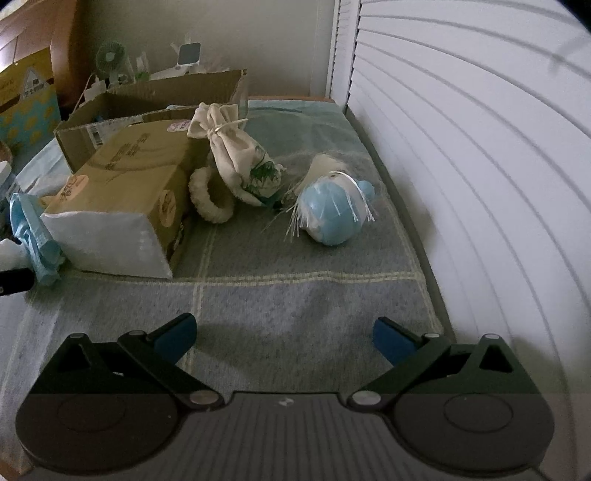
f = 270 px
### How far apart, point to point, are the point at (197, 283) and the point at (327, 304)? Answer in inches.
3.3 inches

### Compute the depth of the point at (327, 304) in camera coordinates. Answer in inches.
6.4 inches

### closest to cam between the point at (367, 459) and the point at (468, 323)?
the point at (367, 459)

